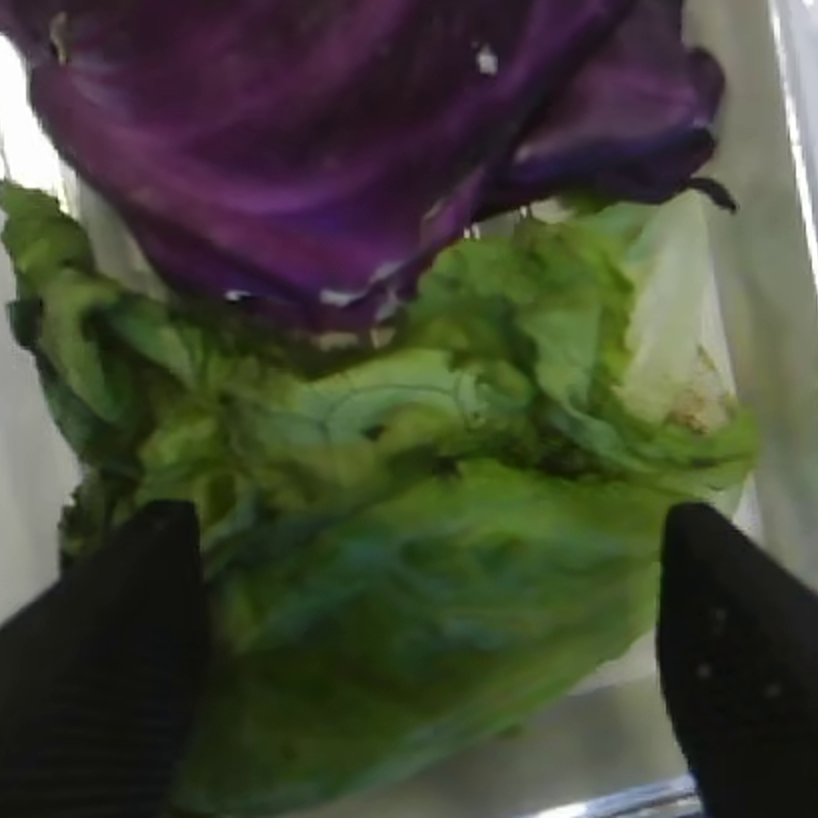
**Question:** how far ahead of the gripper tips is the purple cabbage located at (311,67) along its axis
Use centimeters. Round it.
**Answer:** 4

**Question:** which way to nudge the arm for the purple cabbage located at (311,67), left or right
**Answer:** left

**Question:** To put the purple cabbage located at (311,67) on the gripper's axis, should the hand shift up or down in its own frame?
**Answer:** up

